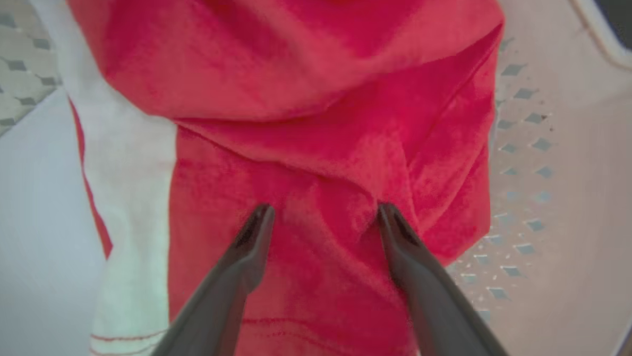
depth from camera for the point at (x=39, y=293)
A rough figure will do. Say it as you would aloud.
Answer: one hundred ten millimetres
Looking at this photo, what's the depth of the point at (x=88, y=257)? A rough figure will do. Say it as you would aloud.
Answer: one hundred sixteen millimetres
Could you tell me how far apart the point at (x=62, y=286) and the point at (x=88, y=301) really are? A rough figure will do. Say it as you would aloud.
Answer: thirteen millimetres
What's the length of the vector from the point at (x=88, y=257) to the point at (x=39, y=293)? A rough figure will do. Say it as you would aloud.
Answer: twenty-six millimetres
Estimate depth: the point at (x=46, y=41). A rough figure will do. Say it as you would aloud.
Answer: one hundred one millimetres
